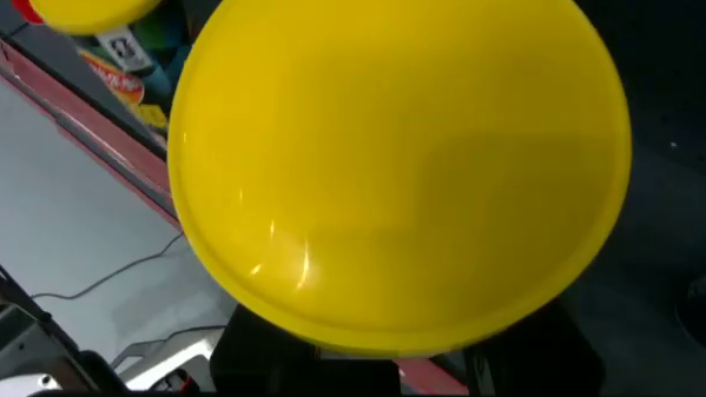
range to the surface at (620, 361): 314 millimeters
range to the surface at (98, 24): 181 millimeters
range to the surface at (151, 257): 1299 millimeters
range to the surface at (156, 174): 410 millimeters
